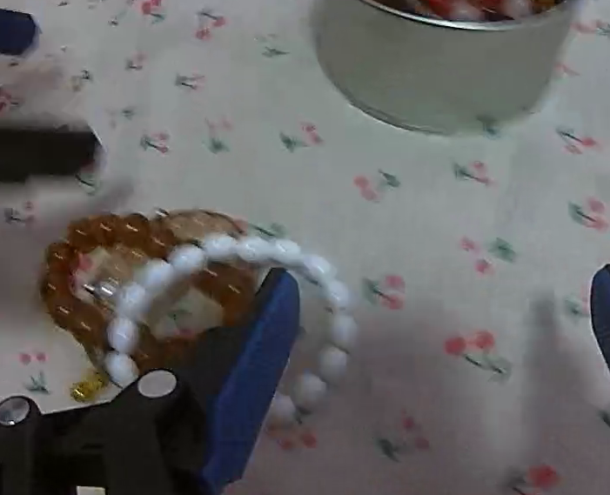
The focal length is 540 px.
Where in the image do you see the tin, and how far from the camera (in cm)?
(444, 46), 14.5 cm

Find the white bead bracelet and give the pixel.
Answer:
(234, 302)

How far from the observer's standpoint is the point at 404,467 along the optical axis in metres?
0.13

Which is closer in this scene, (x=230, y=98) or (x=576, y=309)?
(x=576, y=309)

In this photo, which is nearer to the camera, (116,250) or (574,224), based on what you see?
(574,224)

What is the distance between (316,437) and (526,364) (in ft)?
0.20

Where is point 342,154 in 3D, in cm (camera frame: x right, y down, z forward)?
(1.2, -3.1, 17.7)

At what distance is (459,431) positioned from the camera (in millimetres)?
133

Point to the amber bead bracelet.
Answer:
[137,257]

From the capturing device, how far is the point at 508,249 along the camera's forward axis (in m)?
0.15

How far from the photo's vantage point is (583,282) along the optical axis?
141 mm

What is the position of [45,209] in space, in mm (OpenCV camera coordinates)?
(-102, -10, 192)

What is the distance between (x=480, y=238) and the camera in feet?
0.51

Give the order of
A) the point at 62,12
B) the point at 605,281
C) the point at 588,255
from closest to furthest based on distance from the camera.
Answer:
the point at 605,281, the point at 588,255, the point at 62,12

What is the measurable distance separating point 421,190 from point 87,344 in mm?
118

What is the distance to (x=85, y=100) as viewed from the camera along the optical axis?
21.8cm

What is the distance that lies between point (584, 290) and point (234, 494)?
11.5cm

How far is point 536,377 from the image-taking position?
0.13 metres

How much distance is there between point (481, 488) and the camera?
0.406 ft

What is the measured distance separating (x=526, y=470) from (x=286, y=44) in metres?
0.17
